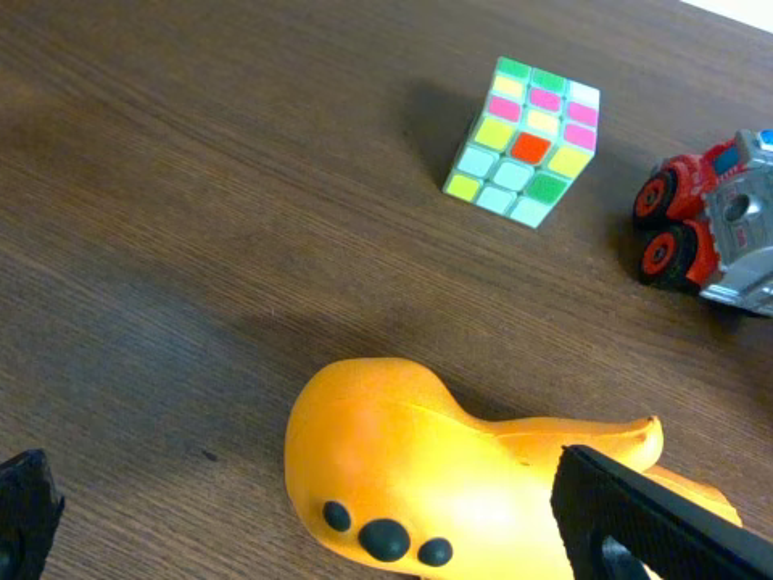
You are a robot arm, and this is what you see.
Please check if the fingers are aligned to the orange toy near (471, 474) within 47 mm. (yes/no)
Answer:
No
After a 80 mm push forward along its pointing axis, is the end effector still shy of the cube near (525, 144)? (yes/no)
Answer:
Yes
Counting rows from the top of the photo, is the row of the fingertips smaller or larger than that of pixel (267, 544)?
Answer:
Smaller
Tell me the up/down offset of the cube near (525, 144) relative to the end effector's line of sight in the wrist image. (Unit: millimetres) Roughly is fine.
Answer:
25 mm up
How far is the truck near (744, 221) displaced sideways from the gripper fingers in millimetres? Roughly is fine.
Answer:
193 mm to the right
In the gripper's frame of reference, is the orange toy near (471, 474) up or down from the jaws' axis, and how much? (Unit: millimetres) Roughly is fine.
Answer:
39 mm down
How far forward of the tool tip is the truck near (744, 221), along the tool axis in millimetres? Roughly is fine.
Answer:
~150 mm
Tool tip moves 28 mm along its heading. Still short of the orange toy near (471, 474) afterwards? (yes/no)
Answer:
Yes
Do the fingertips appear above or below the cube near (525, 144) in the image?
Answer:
Below
